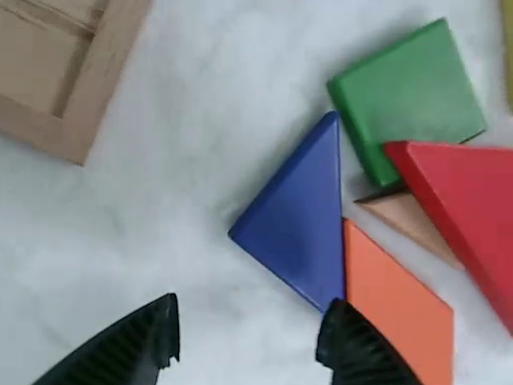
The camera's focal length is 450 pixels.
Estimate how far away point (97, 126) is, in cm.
12.4
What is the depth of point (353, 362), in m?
0.094
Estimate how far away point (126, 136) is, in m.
0.131
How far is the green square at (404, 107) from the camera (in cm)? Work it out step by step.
Physical size ≈ 3.6 cm
Edges: (350, 137), (466, 74)
Size in the image = √((466 − 350)² + (137 − 74)²) = 132 px
Depth = focal length × physical size / size in the image = 450 × 3.6 / 132 = 12.3 cm
